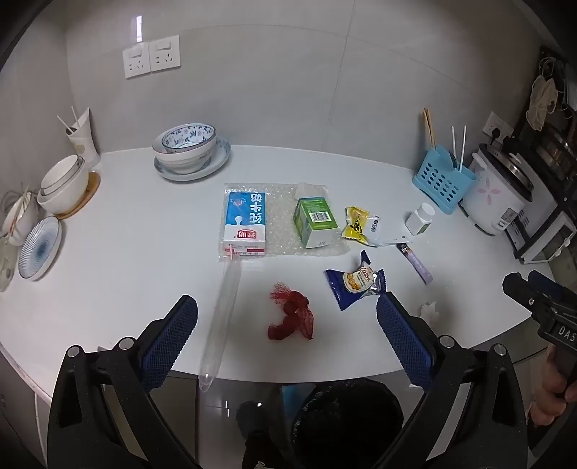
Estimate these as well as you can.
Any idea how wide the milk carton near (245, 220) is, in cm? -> 6 cm
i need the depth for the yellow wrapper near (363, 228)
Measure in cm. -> 43 cm
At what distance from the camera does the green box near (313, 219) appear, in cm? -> 35 cm
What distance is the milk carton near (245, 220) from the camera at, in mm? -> 350 mm
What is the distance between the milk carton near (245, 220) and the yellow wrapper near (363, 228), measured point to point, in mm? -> 233 mm
